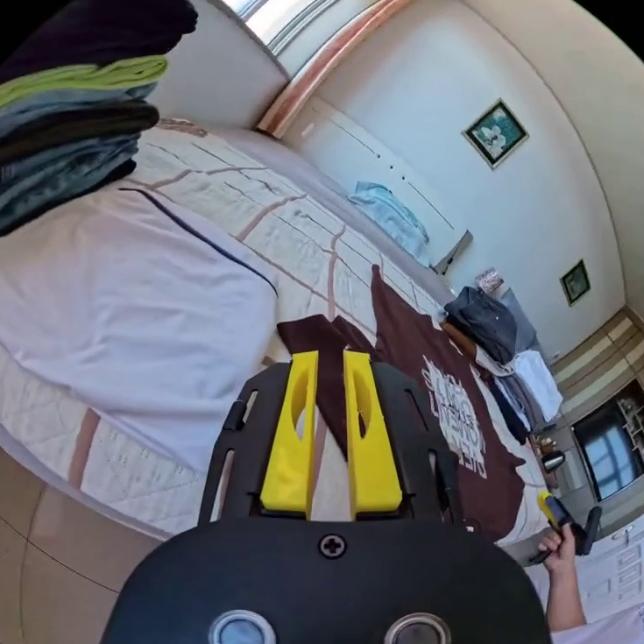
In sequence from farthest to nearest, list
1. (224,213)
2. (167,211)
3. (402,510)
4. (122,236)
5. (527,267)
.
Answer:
(527,267) > (224,213) > (167,211) > (122,236) > (402,510)

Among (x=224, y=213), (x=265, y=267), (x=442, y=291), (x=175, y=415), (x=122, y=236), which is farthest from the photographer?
(x=442, y=291)

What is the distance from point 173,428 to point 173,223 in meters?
0.201

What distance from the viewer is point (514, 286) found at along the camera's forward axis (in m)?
2.306

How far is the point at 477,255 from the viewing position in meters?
2.199

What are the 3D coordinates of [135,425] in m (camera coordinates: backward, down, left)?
(-0.124, 0.064, 0.124)

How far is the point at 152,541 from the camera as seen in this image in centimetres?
11.0

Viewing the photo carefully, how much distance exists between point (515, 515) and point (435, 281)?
1.560 metres

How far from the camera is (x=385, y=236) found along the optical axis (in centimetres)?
144.5

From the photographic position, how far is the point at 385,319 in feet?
1.621

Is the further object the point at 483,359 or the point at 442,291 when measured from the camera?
the point at 442,291

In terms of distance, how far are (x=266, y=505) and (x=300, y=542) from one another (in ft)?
0.058

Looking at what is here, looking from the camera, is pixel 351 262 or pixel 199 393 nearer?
pixel 199 393

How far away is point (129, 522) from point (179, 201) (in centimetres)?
42.8

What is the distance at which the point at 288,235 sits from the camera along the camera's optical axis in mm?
490

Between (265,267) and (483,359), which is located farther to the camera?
(483,359)

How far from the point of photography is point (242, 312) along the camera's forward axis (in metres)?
0.216

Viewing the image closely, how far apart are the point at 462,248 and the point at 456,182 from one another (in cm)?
64.7

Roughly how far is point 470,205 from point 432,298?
1.569 meters

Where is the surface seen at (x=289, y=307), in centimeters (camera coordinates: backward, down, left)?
(-32.0, -1.9, 4.2)

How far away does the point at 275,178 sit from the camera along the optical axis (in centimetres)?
76.9

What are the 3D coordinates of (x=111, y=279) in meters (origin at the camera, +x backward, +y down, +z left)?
(-0.153, -0.040, 0.166)

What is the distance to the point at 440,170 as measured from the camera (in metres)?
1.818
